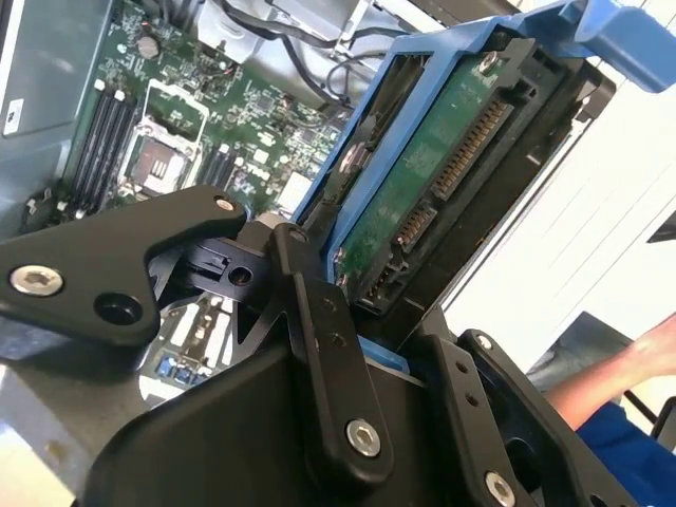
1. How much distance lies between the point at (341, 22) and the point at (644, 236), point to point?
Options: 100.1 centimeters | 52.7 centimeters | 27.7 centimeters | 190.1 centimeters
52.7 centimeters
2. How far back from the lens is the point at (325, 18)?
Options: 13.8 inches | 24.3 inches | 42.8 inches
13.8 inches
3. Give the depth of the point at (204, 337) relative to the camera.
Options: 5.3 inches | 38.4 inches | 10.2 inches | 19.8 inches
19.8 inches
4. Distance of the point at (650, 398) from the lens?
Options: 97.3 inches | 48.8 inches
48.8 inches
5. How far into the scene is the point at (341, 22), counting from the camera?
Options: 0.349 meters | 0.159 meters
0.349 meters
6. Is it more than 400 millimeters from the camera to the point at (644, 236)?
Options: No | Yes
Yes
